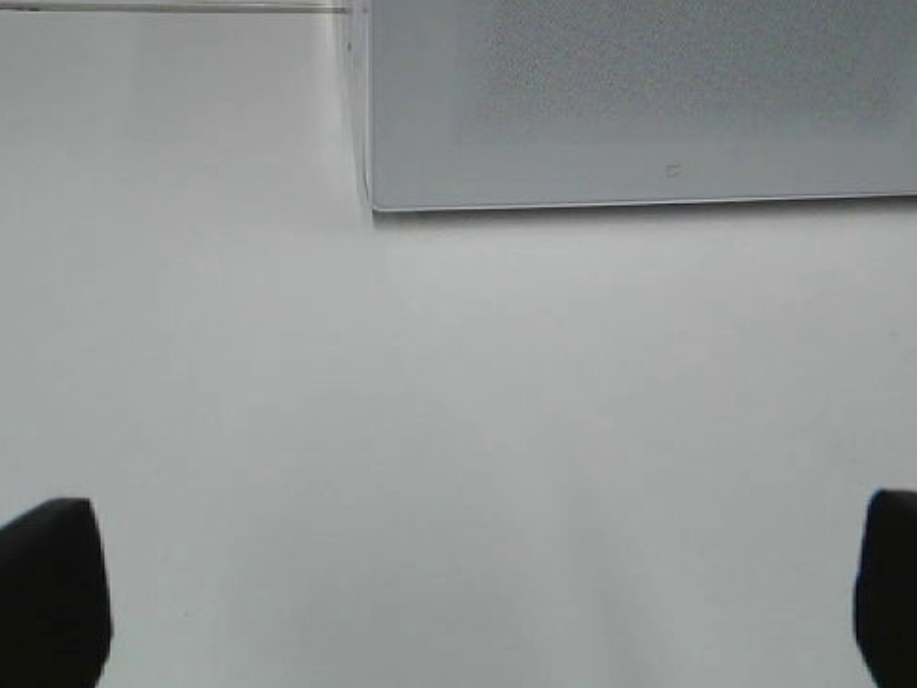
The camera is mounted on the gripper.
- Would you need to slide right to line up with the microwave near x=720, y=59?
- yes
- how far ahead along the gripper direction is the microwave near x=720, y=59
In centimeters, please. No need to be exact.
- 39 cm forward.
